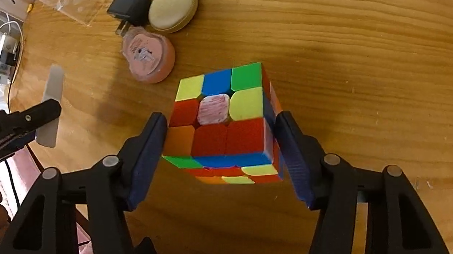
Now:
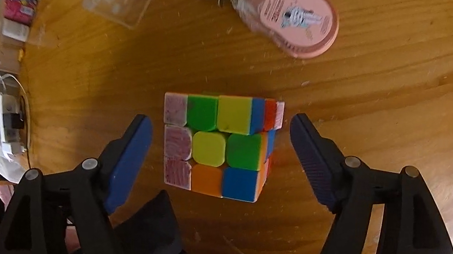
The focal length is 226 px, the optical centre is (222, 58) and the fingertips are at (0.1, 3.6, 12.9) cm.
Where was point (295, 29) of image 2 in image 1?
[139, 62]
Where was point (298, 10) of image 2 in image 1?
[145, 49]
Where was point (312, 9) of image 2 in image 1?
[152, 51]
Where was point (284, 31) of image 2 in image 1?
[134, 61]
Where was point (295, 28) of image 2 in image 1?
[139, 61]
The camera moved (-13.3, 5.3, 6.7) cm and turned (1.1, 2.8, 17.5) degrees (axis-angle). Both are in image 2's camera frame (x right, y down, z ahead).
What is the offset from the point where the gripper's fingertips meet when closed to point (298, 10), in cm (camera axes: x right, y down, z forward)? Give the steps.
Same point in image 1: (145, 49)
Lens distortion: small
With the camera's turn undone = (145, 49) rotated by (-1.1, -2.8, -17.5) degrees = (134, 79)
Parallax in x = 134 - 298 = -164 px
Pixels from centre = 134 - 222 = -88 px
Depth = (focal length * move right - pixels from centre * move ahead) / parallax = (226 * (-13.3) - (-88) * 6.7) / (-164) = (-3005.8 - (-589.6)) / (-164) = -2416.2 / (-164) = 14.7 cm
Right of the camera ≈ 5.3 cm
Down from the camera ≈ -3.3 cm
From the fingertips = (right, down, depth) - fingertips = (5.3, -3.3, 14.7) - (0.1, 3.6, 12.9) = (5.2, -6.9, 1.8) cm
Is that point where the fingertips would close? no
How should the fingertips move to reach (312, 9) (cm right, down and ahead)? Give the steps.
Same point in image 1: (152, 51)
Lens distortion: small
With the camera's turn undone = (152, 51) rotated by (-1.1, -2.8, -17.5) degrees = (142, 79)
Parallax in x = 142 - 312 = -170 px
Pixels from centre = 142 - 222 = -80 px
Depth = (focal length * move right - pixels from centre * move ahead) / parallax = (226 * (-13.3) - (-80) * 6.7) / (-170) = (-3005.8 - (-536)) / (-170) = -2469.8 / (-170) = 14.5 cm
Right of the camera ≈ 6.3 cm
Down from the camera ≈ -3.3 cm
From the fingertips = (right, down, depth) - fingertips = (6.3, -3.3, 14.5) - (0.1, 3.6, 12.9) = (6.2, -6.9, 1.6) cm
Is that point where the fingertips would close? no
